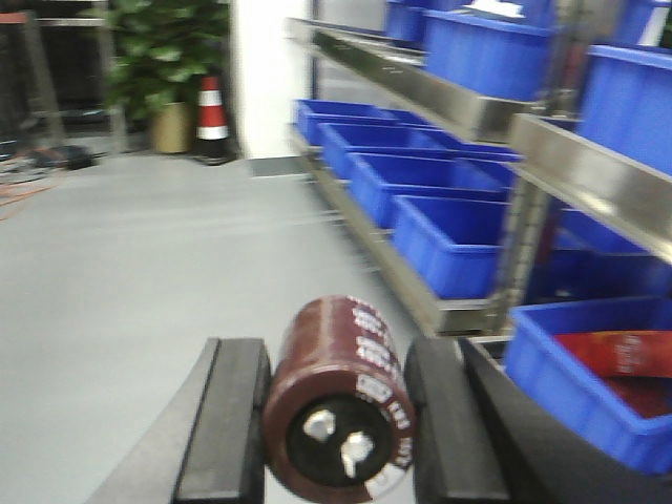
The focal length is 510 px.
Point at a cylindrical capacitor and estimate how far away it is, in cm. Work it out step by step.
Pixel: (336, 404)
Edge pixels: (267, 399), (408, 399)
Apparent size = 408 - 267 = 141 px
True size ≈ 2.9 cm
Distance from the camera = focal length · true size / apparent size = 510 · 2.9 / 141 = 10.5 cm
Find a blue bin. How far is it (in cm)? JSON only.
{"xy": [588, 404], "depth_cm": 91.8}
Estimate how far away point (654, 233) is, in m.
0.753
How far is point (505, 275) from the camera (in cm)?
122.4
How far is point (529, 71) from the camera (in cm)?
117.3
